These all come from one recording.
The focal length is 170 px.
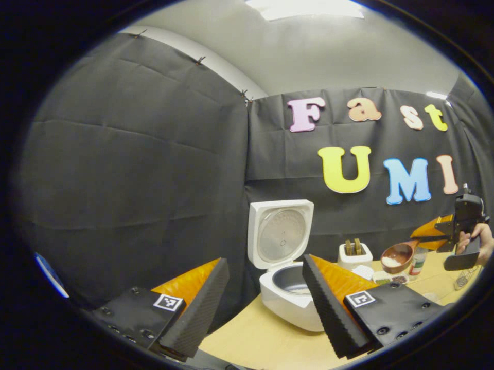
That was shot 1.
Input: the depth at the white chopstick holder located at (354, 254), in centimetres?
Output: Roughly 52.6 cm.
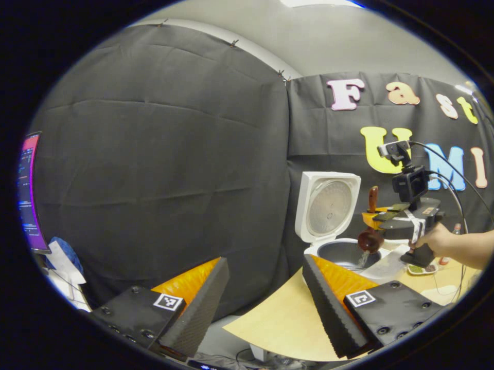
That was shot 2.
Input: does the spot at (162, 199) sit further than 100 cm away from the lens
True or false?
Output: False.
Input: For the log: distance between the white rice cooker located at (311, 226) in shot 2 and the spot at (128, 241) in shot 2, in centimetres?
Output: Roughly 70.0 cm.
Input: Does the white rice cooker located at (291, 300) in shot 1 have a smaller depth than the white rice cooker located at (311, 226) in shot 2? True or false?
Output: True.
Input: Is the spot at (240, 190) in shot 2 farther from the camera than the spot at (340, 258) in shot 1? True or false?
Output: True.
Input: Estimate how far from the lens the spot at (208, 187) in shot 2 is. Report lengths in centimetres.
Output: Roughly 75.3 cm.
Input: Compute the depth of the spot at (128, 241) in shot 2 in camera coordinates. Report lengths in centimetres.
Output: Roughly 48.8 cm.
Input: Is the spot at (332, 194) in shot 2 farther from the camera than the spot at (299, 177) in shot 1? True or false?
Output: False.
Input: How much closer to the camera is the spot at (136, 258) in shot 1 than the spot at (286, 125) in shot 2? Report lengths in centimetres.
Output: 64.8 cm.
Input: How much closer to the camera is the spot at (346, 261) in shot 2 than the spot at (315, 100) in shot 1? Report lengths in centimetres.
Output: 54.9 cm.
